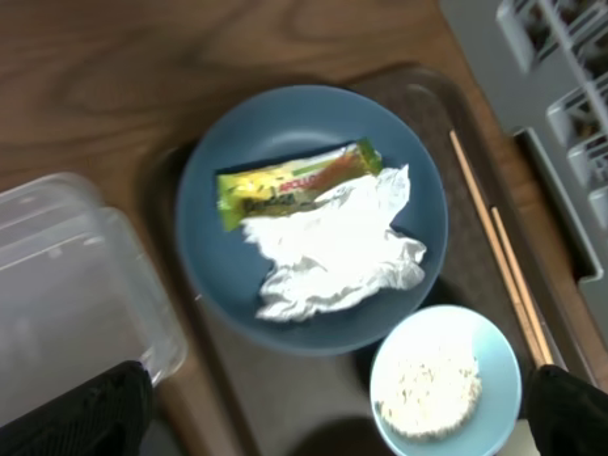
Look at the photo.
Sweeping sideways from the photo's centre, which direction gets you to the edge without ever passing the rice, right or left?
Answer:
left
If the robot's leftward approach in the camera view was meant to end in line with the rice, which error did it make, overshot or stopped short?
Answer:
overshot
